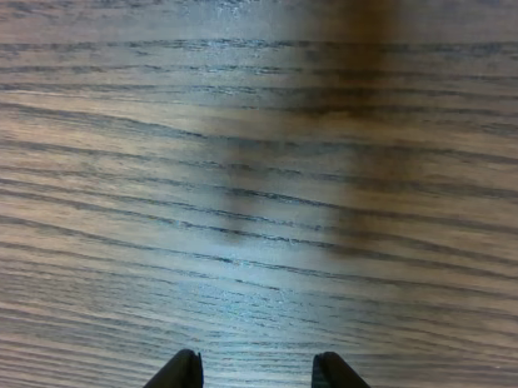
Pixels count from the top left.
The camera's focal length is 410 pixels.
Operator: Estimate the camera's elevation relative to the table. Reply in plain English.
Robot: It's 9.3 centimetres up.
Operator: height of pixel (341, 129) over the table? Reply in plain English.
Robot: It's 0.0 centimetres up.
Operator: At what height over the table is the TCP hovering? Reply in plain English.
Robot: The tips are 3.0 centimetres up.
